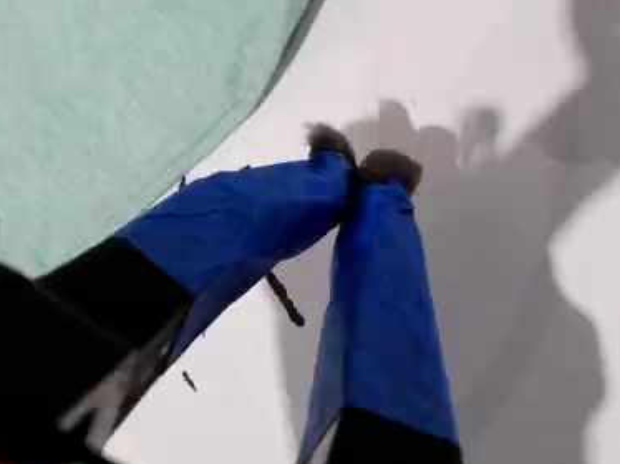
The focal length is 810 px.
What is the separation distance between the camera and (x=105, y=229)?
259 mm

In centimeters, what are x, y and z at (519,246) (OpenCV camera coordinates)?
(4.9, 0.3, 18.9)

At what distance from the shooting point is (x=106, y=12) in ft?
0.825

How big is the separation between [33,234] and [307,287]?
0.108 meters

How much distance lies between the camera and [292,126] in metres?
0.219

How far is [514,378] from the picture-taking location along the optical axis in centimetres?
19.1

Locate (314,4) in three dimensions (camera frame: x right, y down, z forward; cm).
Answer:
(0.1, -5.9, 21.3)

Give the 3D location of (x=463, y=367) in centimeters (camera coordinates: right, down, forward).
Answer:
(3.8, 3.3, 19.8)

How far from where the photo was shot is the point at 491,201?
0.628ft

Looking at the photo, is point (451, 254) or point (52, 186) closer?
point (451, 254)

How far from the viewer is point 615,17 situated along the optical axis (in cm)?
17.3

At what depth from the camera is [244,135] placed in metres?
0.228

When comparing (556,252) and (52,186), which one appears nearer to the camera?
(556,252)

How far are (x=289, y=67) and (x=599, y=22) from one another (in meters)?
0.081

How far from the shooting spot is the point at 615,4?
0.173 metres

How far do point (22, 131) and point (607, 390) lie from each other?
0.203 metres

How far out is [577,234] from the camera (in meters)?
0.181

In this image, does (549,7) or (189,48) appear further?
(189,48)

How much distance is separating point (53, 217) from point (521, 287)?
15.9 centimetres

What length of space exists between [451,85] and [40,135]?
0.477 ft

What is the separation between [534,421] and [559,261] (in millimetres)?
39
